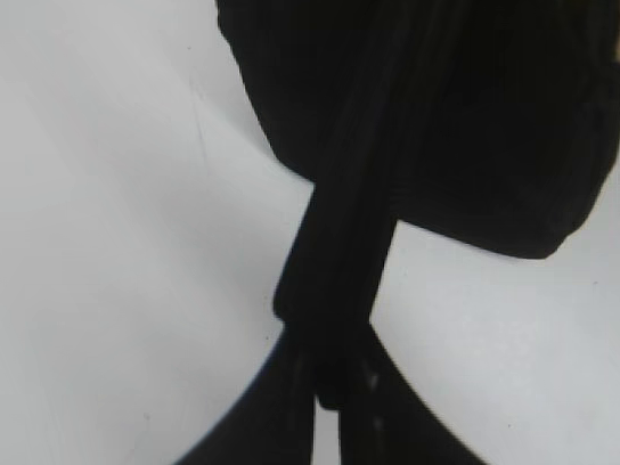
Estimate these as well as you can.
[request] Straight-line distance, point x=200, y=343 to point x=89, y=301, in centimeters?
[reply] 7.7 centimeters
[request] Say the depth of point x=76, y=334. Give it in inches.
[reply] 13.7 inches
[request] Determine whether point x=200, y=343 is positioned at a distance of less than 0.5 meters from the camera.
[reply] yep
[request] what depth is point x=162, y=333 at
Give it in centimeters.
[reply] 33.4 centimeters
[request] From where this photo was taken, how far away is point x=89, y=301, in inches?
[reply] 13.7 inches
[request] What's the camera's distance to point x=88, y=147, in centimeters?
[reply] 35.7 centimeters
